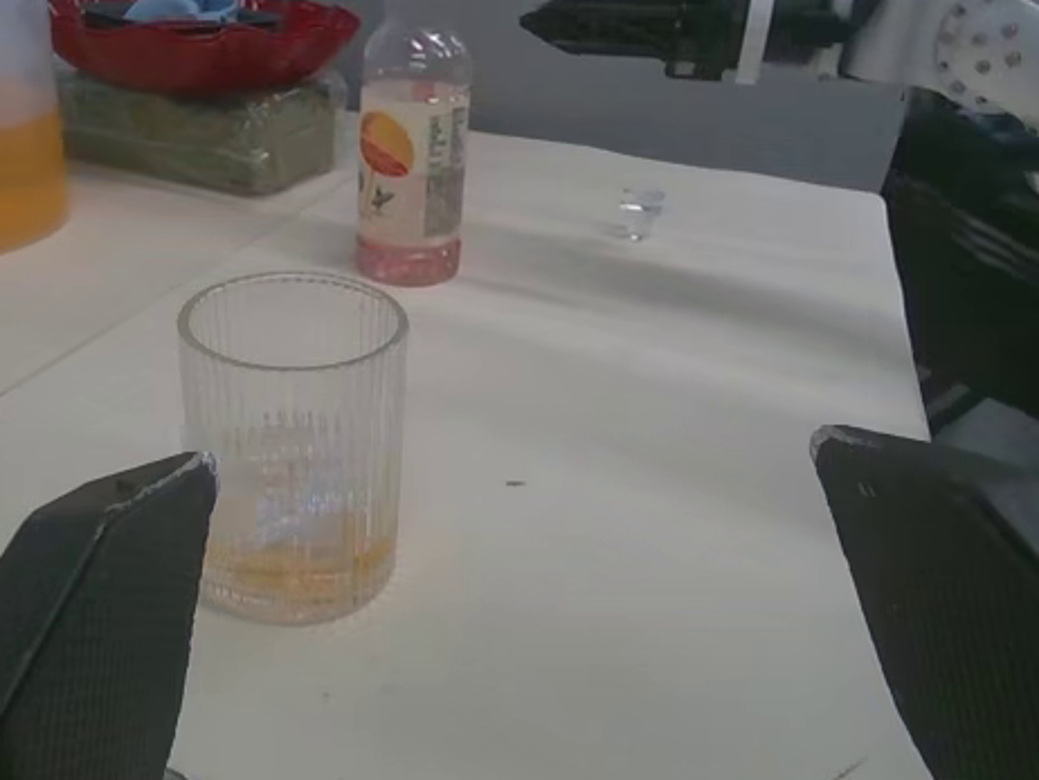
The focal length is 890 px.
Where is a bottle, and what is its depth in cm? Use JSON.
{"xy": [419, 64], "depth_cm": 46.3}
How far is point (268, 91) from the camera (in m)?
0.625
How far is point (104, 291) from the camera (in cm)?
48.7
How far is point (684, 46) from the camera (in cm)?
43.2
